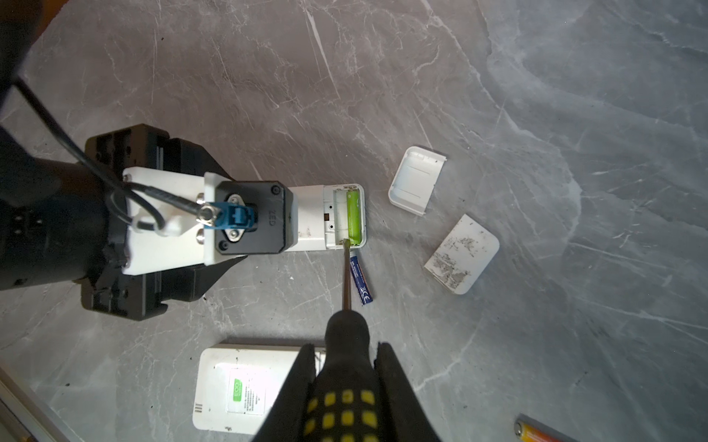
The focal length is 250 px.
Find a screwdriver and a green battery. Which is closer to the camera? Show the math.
Screwdriver: pixel (343, 413), depth: about 6.0 cm
Green battery: pixel (352, 194), depth: about 21.8 cm
Depths: 6.0 < 21.8
Closer: screwdriver
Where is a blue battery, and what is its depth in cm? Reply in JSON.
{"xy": [360, 280], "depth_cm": 20.9}
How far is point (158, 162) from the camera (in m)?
0.144
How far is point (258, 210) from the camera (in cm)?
11.0
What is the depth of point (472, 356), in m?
0.191
